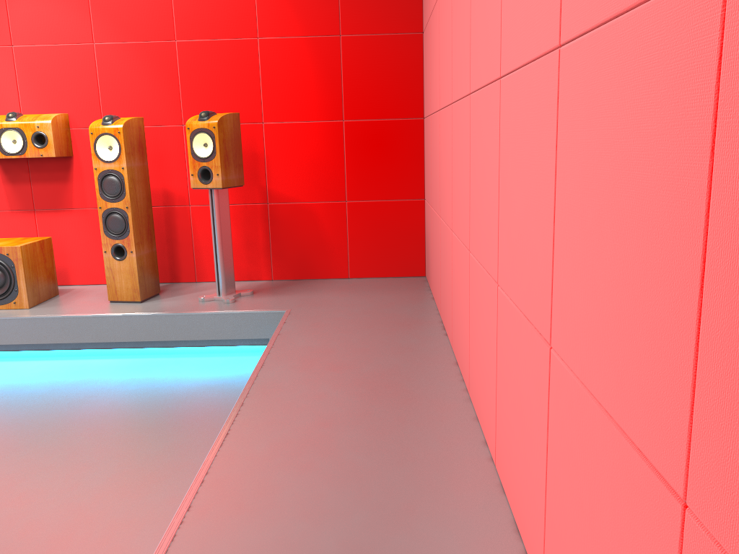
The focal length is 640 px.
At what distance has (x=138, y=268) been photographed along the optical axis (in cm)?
362

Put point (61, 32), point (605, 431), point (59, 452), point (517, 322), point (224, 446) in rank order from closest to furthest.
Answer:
point (605, 431) → point (517, 322) → point (224, 446) → point (59, 452) → point (61, 32)

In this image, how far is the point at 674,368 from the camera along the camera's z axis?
0.65 metres

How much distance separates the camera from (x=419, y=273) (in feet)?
13.6

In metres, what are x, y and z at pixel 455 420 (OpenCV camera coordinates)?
(0.27, 0.45, 2.00)

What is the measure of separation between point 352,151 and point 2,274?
84.0 inches

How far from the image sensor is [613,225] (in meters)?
0.80

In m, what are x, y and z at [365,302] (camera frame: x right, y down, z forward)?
(-0.02, 0.14, 3.53)

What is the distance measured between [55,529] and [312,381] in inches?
37.0

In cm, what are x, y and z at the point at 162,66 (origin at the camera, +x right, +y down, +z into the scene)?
(-126, -129, 391)

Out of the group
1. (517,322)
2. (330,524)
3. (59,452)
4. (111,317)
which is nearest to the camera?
(517,322)

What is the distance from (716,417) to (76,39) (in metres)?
4.22

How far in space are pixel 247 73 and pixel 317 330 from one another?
1.81m

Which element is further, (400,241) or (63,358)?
(400,241)

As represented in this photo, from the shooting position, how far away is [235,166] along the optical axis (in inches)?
141

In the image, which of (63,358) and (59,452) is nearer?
(59,452)

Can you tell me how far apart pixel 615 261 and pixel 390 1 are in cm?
343

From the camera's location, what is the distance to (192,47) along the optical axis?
12.7 ft

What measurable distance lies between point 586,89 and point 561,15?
19 cm

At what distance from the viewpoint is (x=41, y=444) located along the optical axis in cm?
248

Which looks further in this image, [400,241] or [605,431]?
[400,241]

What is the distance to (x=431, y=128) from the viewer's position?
342cm

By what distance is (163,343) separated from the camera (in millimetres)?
3653
